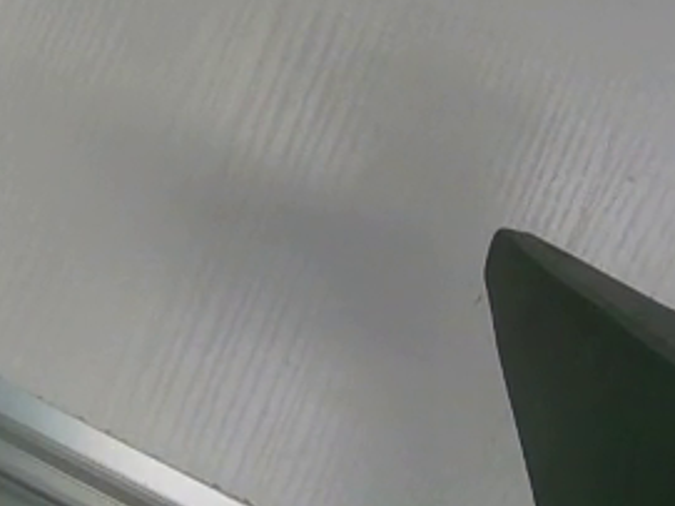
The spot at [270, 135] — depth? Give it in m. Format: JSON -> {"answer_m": 0.290}
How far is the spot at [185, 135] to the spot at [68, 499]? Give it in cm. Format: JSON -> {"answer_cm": 12.2}
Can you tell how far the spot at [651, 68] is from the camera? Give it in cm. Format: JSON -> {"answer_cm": 28.2}
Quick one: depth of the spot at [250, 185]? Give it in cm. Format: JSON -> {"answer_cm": 29.3}
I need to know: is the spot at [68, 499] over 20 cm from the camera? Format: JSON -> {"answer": true}
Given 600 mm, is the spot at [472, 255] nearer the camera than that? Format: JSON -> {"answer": true}
